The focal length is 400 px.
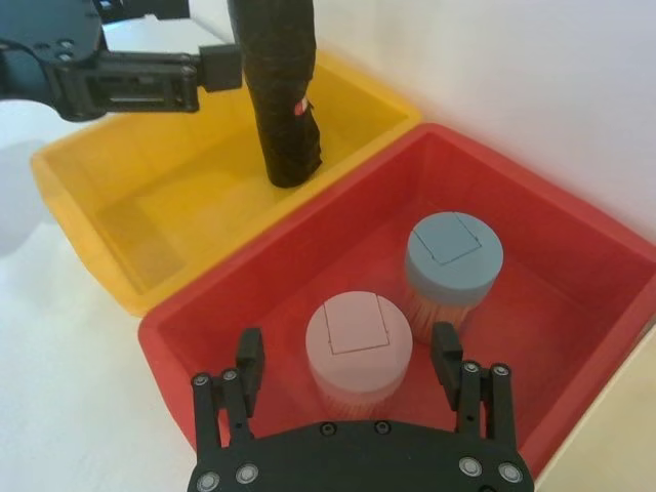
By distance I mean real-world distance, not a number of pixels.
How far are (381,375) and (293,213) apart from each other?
0.381 feet

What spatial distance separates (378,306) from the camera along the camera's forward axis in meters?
0.199

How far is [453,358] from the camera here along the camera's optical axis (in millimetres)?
154

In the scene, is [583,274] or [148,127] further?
[148,127]

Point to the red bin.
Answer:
(575, 278)

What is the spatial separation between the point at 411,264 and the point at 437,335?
0.054 m

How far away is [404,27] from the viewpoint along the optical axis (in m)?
0.304

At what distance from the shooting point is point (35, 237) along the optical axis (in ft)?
1.121

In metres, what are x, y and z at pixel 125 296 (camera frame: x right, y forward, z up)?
(-0.115, 0.225, -0.028)

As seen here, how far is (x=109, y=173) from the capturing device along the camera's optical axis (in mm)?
332

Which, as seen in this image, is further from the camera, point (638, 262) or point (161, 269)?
point (161, 269)

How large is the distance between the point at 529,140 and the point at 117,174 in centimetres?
32.4

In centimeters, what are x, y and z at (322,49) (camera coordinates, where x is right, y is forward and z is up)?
(-0.7, 38.2, 18.7)

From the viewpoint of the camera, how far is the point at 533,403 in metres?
0.242

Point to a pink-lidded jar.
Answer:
[360,325]

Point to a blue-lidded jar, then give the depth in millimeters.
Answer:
[454,256], 207 millimeters

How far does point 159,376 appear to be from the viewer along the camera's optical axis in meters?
0.199

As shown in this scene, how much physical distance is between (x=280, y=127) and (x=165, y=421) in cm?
21.5

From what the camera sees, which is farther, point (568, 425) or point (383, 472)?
point (568, 425)

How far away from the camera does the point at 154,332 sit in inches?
8.28
